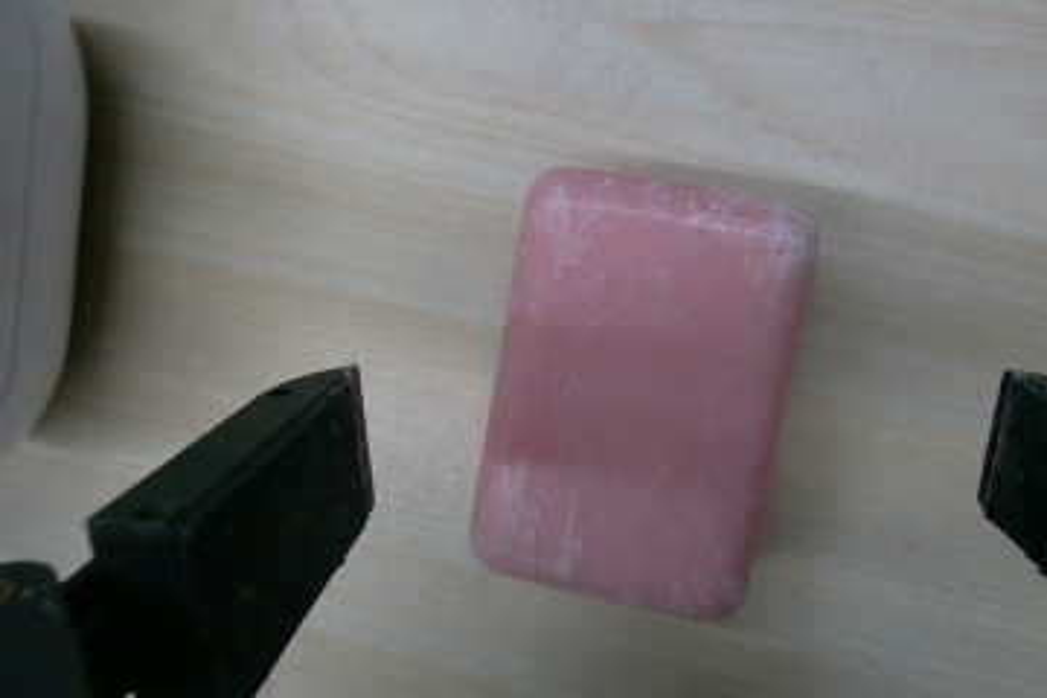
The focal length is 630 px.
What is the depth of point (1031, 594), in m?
0.130
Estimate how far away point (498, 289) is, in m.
0.144
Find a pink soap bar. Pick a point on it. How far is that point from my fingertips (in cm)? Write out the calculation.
Where the fingertips would meet: pixel (665, 385), depth ≈ 11.2 cm
Pink soap bar: pixel (664, 269), depth ≈ 10.8 cm
Ahead = object depth - fingertip depth = 10.8 - 11.2 = -0.4 cm
Right of the fingertips ≈ 0.0 cm
Down from the fingertips ≈ -2.0 cm
Distance = sqrt(ahead^2 + right^2 + down^2) = sqrt((-0.4)^2 + 0.0^2 + (-2.0)^2) = 2.0 cm
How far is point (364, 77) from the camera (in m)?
0.146
